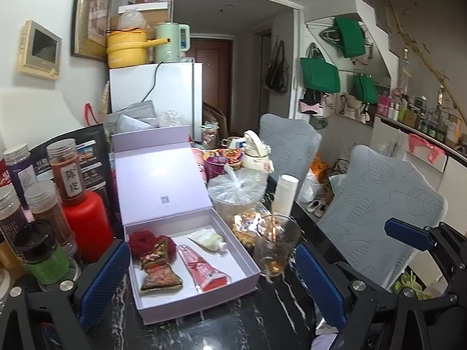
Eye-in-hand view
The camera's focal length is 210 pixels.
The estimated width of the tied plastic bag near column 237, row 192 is 155 mm.
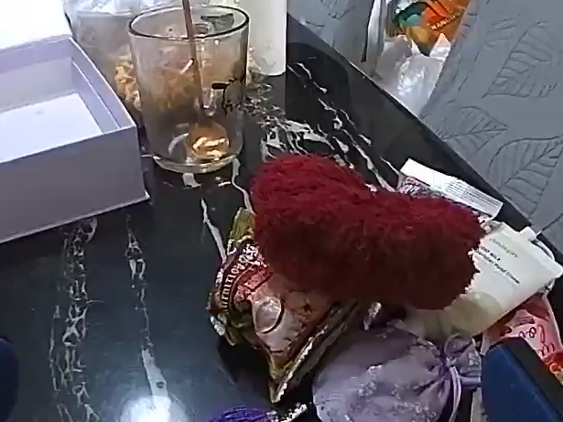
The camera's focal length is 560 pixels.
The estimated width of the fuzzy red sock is 48 mm.
